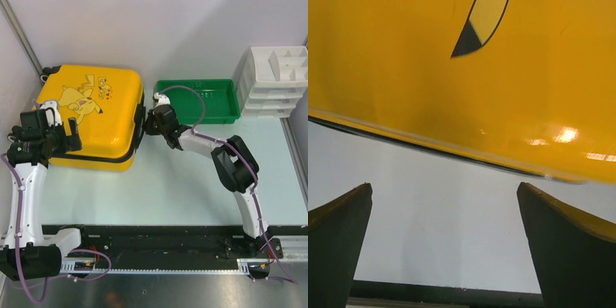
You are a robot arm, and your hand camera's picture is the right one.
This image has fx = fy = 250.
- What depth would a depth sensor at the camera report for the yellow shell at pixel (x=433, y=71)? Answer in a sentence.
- The camera is 0.157 m from the yellow shell at pixel (x=433, y=71).
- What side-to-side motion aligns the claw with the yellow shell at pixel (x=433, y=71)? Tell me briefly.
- Best guess: 0.008 m to the left.
